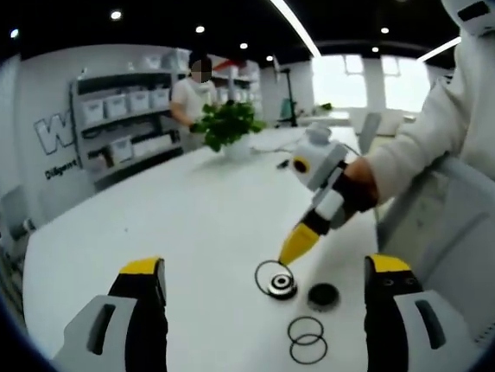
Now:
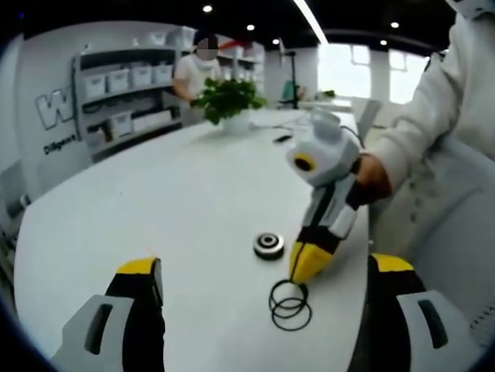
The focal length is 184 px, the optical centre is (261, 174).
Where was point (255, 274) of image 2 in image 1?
[267, 312]
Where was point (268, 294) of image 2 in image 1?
[284, 332]
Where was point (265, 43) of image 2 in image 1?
[259, 60]
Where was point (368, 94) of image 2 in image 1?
[364, 103]
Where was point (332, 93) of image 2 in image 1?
[329, 106]
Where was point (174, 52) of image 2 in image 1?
[170, 75]
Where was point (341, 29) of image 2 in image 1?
[333, 40]
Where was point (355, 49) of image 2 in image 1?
[348, 59]
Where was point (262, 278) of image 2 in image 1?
[275, 316]
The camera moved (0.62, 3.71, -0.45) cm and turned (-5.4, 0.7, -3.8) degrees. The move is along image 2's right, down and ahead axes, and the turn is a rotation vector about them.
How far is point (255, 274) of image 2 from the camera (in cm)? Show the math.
Same point in image 1: (267, 312)
Lens distortion: too large to triangulate
Depth ≈ 21.4 cm
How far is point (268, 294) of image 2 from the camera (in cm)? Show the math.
Same point in image 1: (284, 332)
Lens distortion: too large to triangulate
Depth ≈ 18.6 cm
